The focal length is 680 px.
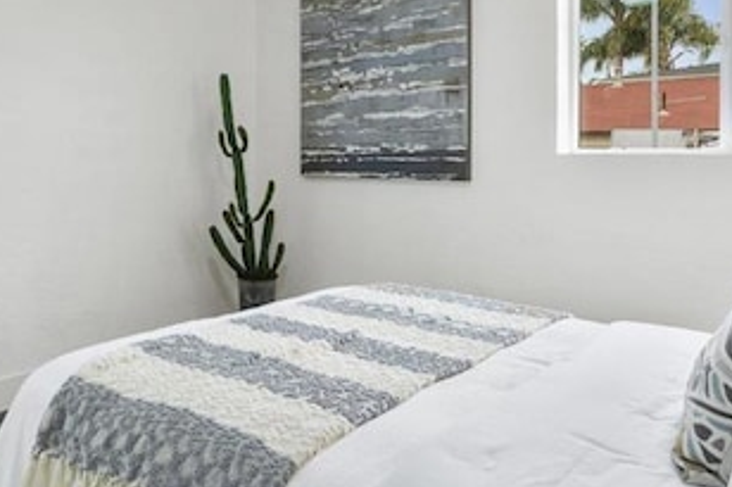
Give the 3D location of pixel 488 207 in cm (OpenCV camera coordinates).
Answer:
(54, -18, 324)

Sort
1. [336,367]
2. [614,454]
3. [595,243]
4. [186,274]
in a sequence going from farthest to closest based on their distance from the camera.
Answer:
[186,274] → [595,243] → [336,367] → [614,454]

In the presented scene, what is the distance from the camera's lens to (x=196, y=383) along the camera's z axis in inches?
57.8

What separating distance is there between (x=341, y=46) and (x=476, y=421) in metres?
2.69

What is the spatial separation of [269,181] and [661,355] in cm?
262

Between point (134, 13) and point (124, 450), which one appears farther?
point (134, 13)

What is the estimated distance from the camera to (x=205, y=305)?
3.87 m

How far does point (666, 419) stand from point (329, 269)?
2.52 meters

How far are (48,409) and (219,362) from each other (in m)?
0.39

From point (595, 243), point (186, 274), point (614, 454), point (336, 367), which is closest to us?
point (614, 454)

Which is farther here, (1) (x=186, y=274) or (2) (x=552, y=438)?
(1) (x=186, y=274)

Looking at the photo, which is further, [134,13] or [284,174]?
[284,174]

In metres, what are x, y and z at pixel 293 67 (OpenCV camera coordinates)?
(-0.43, -1.03, 3.83)

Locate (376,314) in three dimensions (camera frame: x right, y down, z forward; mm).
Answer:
(18, 206, 2128)

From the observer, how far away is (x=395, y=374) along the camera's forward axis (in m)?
1.60

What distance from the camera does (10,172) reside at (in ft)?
9.32

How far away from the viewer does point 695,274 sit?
2791mm

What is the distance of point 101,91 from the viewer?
317cm

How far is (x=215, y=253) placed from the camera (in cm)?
391

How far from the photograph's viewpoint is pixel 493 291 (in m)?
3.25

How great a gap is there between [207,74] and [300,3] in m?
0.67

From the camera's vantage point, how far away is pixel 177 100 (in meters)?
3.56

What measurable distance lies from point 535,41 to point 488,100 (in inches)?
13.0
